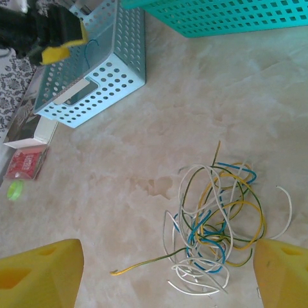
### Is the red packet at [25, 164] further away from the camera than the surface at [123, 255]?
yes

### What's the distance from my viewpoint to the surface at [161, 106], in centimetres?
37.5

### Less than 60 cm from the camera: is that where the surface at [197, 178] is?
yes

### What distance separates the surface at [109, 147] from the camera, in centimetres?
41.6

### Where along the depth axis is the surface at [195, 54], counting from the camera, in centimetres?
37.1

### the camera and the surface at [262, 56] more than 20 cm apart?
yes

